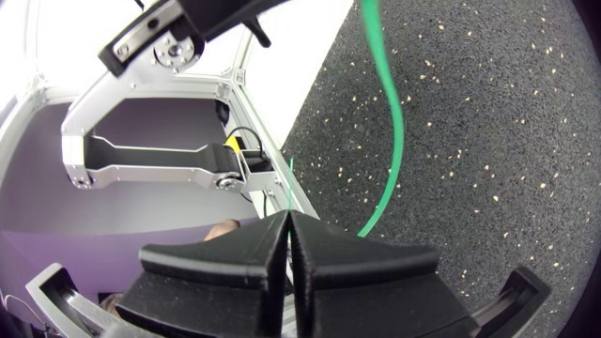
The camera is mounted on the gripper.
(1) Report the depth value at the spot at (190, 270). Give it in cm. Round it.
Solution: 4
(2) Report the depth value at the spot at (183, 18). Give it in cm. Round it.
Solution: 8
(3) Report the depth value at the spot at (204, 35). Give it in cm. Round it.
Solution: 8
